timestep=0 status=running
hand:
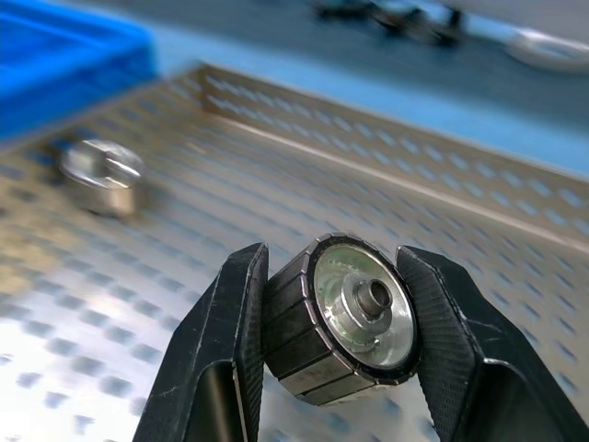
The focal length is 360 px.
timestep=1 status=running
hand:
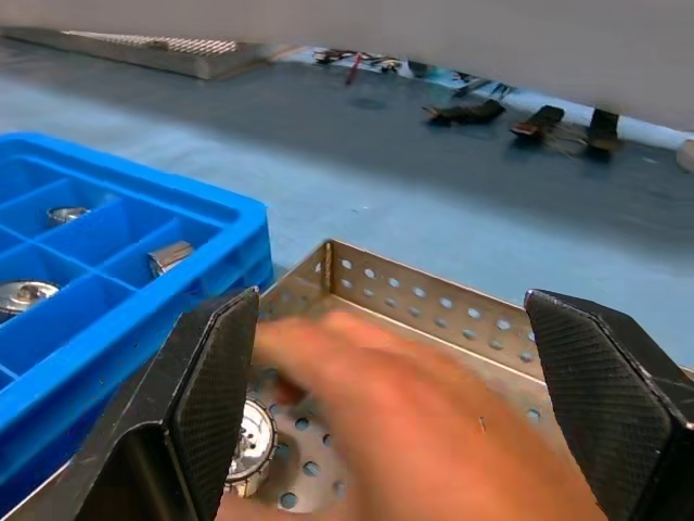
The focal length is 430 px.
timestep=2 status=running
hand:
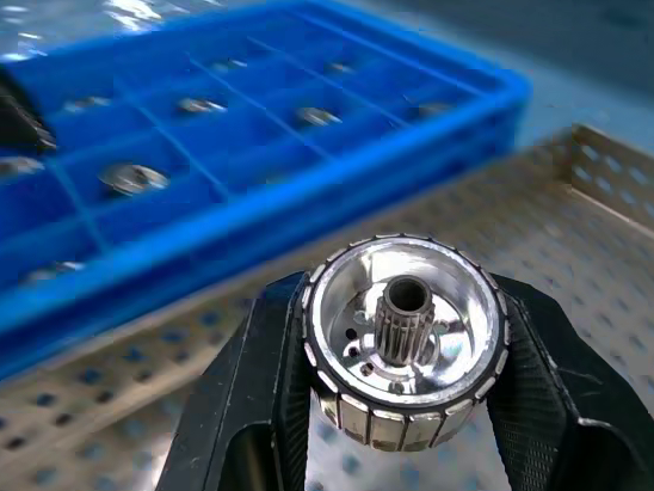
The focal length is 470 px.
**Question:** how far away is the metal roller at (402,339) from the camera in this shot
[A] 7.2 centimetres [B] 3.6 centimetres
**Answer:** A

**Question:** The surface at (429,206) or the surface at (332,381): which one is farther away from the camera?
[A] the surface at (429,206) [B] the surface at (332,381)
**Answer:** A

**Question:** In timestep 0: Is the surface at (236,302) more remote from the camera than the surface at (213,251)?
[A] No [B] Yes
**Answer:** A

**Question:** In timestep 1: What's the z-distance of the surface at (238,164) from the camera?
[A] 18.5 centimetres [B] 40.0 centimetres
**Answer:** B

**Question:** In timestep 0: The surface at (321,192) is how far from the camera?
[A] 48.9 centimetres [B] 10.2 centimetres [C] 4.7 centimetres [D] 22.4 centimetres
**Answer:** D

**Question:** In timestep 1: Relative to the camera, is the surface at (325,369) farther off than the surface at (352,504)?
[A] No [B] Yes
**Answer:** B

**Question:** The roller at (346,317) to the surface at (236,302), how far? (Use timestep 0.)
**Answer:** 2.3 centimetres

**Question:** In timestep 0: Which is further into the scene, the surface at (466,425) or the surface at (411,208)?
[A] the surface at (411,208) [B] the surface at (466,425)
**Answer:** A

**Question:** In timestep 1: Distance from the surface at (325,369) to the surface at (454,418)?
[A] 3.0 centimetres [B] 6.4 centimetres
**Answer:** B

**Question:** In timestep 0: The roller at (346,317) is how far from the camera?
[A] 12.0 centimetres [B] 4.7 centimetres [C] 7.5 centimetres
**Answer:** C

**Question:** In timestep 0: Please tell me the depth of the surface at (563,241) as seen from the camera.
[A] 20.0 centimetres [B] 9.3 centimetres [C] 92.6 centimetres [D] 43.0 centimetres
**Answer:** A

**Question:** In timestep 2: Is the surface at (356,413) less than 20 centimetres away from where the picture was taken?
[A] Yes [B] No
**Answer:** A

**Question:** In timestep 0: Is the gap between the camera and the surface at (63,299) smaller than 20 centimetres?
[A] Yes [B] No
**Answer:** A

